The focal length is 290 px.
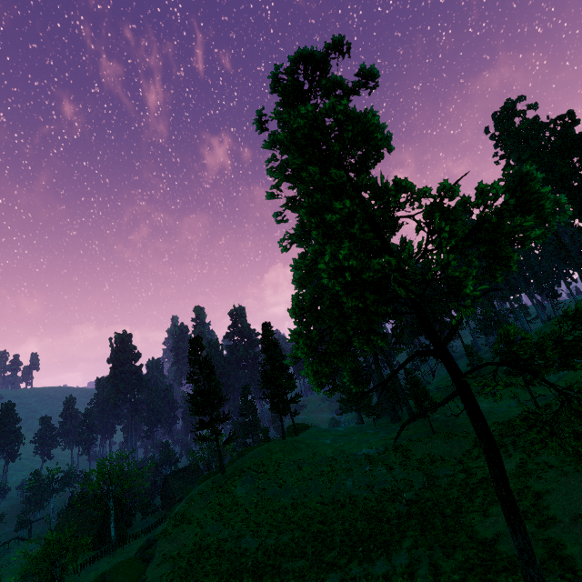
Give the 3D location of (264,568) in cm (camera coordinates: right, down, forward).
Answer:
(-195, 2024, 2120)

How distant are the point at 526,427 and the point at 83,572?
2829 inches

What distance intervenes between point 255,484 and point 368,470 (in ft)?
39.1

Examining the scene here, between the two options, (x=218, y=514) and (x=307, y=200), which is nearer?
(x=307, y=200)

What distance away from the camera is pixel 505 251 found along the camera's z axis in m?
7.68

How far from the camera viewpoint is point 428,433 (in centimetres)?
3312

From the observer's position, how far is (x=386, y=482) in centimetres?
2681

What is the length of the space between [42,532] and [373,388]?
10951cm

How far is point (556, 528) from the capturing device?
14.4 meters

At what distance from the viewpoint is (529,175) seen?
7527mm

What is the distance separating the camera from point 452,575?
46.1ft

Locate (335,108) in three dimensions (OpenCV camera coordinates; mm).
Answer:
(1323, -5468, 8727)

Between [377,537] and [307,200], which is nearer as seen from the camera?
[307,200]

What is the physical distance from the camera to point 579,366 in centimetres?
761

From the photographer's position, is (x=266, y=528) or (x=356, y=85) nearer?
(x=356, y=85)

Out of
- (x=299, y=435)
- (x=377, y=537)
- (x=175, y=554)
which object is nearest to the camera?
(x=377, y=537)

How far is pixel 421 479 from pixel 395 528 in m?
6.94

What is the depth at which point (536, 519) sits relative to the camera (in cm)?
1530

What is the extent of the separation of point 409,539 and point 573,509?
8.74 m

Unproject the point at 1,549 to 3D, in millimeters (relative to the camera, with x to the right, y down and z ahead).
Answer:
(-67557, 60345, 67875)

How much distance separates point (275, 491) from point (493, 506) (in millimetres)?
19952

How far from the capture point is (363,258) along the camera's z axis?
10.8 meters

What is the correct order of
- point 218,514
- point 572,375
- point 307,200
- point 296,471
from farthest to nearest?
point 572,375
point 296,471
point 218,514
point 307,200
